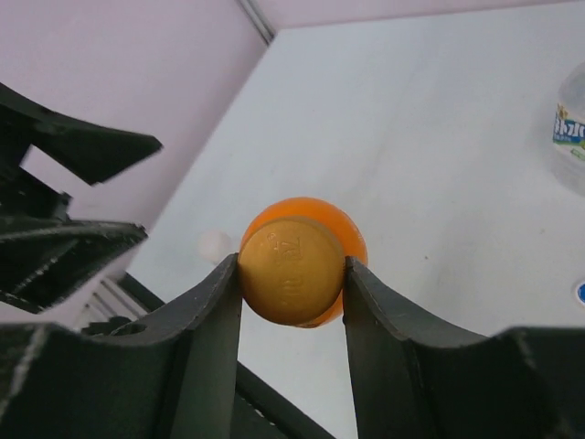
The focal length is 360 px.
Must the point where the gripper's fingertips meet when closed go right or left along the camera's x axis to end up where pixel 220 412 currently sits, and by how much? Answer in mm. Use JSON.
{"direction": "left", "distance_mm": 20}

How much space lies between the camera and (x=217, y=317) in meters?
0.094

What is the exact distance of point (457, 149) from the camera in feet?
1.688

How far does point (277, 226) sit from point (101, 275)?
0.798m

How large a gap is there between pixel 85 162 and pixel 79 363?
11.19 inches

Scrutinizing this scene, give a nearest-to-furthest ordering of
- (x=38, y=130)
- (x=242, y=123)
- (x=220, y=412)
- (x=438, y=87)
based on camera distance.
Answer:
1. (x=220, y=412)
2. (x=38, y=130)
3. (x=438, y=87)
4. (x=242, y=123)

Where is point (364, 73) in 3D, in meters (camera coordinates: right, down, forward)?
(0.130, -0.286, 0.685)

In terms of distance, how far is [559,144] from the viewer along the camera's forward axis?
14.71 inches

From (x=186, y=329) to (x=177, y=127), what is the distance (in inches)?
33.37

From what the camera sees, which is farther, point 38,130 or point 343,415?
point 343,415

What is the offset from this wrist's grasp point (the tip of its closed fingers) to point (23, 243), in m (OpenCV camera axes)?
(-0.152, -0.005, 0.048)

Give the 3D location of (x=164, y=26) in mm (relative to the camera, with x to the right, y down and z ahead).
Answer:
(-283, -421, 761)

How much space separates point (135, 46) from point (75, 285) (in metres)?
0.672

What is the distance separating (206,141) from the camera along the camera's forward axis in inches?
35.80

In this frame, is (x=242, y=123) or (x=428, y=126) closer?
(x=428, y=126)

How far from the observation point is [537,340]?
34 millimetres

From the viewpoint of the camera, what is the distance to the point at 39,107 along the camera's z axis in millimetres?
265

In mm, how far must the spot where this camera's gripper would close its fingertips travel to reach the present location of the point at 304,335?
387

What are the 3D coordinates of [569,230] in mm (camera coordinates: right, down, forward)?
(308, 10, 399)

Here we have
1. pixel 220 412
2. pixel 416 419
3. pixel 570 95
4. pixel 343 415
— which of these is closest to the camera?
pixel 416 419

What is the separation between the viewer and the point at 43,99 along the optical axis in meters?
0.637

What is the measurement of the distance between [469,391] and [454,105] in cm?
58.6

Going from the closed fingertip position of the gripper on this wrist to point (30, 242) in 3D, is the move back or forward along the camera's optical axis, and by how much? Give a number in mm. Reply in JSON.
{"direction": "forward", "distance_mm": 49}

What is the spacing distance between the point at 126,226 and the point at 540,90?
551 millimetres

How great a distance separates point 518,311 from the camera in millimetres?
390

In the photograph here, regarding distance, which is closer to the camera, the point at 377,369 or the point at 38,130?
the point at 377,369

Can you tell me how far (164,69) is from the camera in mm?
785
